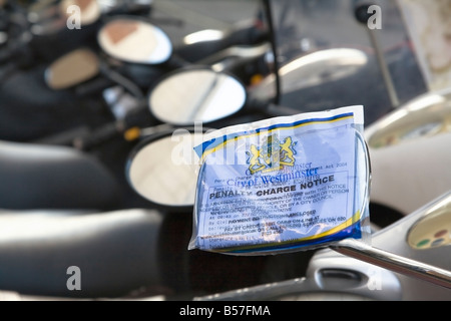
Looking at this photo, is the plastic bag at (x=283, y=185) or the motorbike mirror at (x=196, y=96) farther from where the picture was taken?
motorbike mirror
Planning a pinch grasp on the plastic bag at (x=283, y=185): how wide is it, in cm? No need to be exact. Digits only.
16
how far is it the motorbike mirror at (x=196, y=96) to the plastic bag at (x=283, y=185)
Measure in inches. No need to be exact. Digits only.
21
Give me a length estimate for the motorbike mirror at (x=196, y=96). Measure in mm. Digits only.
146
